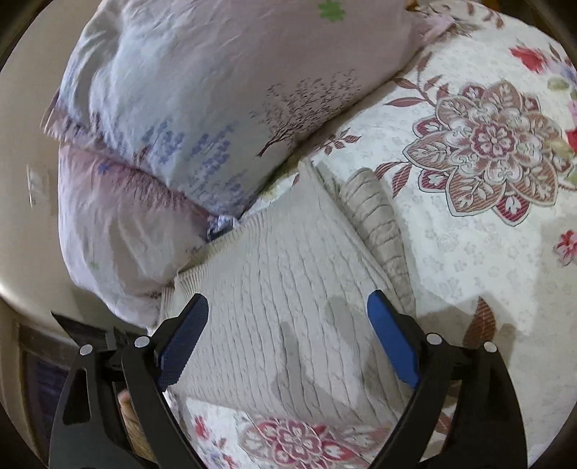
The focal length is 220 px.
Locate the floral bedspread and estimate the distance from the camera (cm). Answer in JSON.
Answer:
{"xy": [468, 252], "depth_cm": 9.1}

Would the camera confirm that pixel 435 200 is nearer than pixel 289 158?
Yes

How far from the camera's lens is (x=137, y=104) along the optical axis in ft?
0.491

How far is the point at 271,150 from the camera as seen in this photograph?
0.217m

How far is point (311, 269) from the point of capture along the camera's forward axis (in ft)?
0.511

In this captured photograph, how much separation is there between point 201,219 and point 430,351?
0.316 metres

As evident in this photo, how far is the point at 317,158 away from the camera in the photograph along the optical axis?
0.211 metres

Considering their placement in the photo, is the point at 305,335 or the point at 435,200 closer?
the point at 435,200

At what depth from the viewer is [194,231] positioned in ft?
1.002

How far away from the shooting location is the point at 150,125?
171 millimetres

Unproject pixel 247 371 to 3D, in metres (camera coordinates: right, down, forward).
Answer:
(-0.034, 0.117, 0.159)

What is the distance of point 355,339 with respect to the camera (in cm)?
11.3

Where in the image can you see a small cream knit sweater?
(288, 288)

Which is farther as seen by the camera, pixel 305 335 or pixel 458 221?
pixel 305 335

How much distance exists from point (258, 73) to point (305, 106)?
55 millimetres

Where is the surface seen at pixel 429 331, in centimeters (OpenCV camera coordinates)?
(7.8, 5.4, 9.6)

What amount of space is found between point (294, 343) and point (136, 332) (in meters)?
1.062

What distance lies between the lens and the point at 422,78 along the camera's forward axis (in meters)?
0.139

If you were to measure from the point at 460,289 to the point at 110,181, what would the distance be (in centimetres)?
37.1
